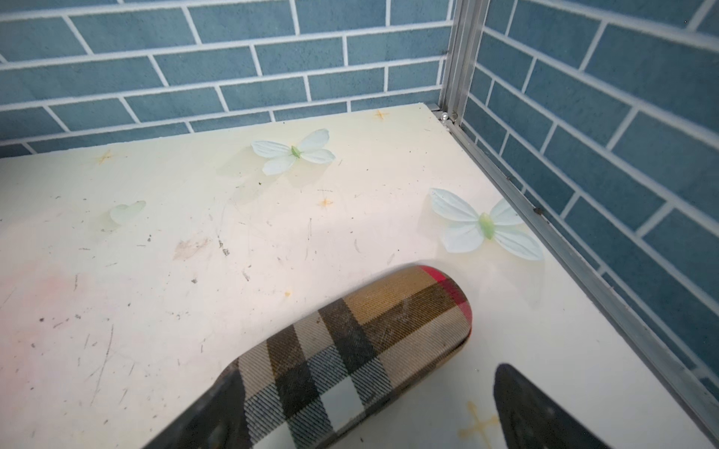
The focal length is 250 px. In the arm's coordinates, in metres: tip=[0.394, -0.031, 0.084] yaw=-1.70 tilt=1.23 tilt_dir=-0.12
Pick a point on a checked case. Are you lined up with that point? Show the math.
Checked case: pixel (361, 334)
Spot straight below the gripper: (365, 402)
Gap right in the picture ≈ -0.002 m
Gap up in the picture ≈ 0.030 m
Picture right, in the arm's axes = (cos(yaw), sin(yaw)) = (cos(-1.70), sin(-1.70)) = (-0.129, -0.992)
Picture up, in the arm's axes = (-sin(yaw), cos(yaw)) = (0.992, -0.129)
Move = gap right × picture right + gap up × picture up = -0.002 × (-0.129, -0.992) + 0.030 × (0.992, -0.129) = (0.030, -0.002) m
Target = tip + move = (0.394, -0.031) + (0.030, -0.002) = (0.424, -0.033) m
Length of the move = √(0.030² + (-0.002)²) = 0.030 m
Lined up (within 0.02 m)? 0.030 ≥ 0.02, so no
